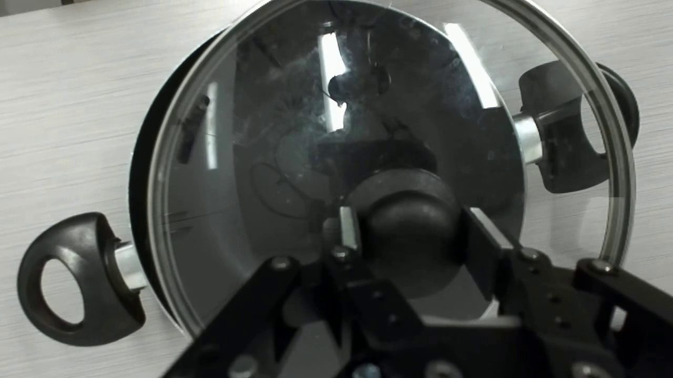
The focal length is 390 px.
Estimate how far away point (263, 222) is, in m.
0.213
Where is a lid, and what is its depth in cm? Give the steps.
Location: (354, 101)
Edge pixels: (151, 172), (628, 144)
Size in the image = sqrt((628 - 151)^2 + (172 - 144)^2) = 478 px
Physical size ≈ 25.4 cm
Depth = focal length * physical size / size in the image = 390 * 25.4 / 478 = 20.7 cm
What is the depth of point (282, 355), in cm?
11.0
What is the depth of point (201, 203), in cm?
21.0
